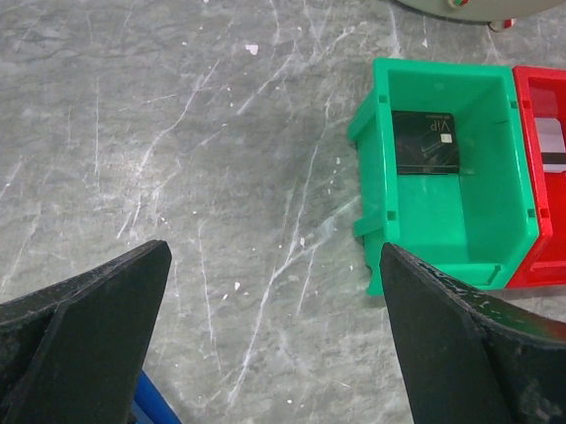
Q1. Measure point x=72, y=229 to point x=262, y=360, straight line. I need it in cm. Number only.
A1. 18.8

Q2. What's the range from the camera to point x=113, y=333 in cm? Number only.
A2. 10.9

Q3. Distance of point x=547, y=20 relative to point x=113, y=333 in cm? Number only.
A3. 53.1

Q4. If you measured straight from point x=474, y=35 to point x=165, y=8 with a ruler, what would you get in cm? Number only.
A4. 32.1

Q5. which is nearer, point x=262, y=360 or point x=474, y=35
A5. point x=262, y=360

